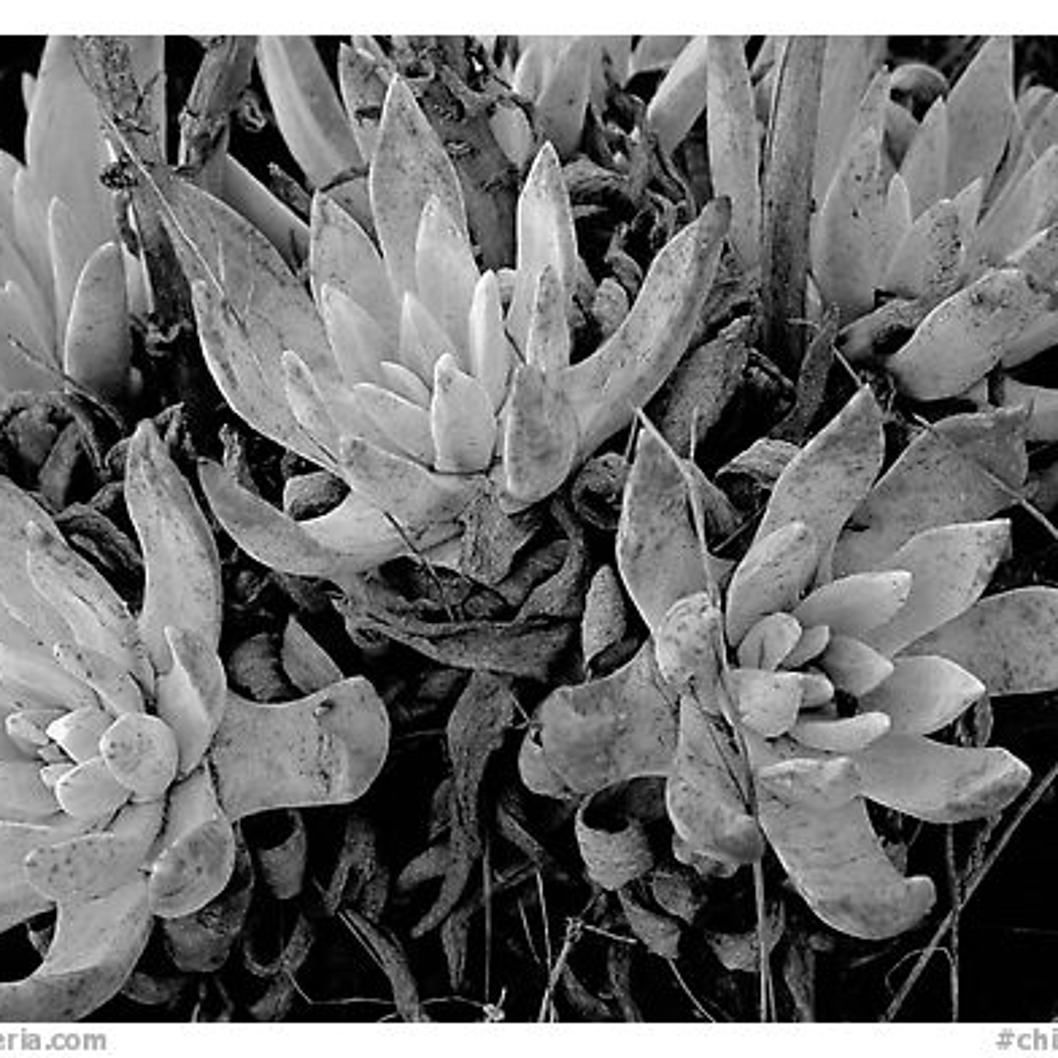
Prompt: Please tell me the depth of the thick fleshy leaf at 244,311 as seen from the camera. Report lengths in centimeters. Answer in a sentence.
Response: The range from the camera to the thick fleshy leaf at 244,311 is 66.4 centimeters.

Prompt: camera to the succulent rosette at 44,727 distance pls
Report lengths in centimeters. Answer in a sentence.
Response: The distance between the lens and the succulent rosette at 44,727 is 66.3 centimeters.

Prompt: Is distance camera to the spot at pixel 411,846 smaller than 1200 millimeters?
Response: yep

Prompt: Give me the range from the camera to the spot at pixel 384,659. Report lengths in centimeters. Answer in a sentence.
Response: The spot at pixel 384,659 is at a depth of 68.7 centimeters.

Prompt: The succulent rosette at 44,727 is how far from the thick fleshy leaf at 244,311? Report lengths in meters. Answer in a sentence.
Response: As the crow flies, the thick fleshy leaf at 244,311 to the succulent rosette at 44,727 is 0.102 meters.

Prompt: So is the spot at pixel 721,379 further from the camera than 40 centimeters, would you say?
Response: yep

